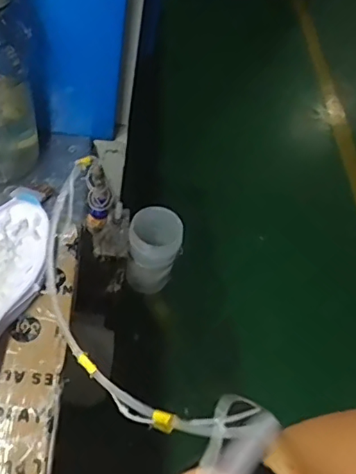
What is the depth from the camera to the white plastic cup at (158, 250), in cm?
80.4
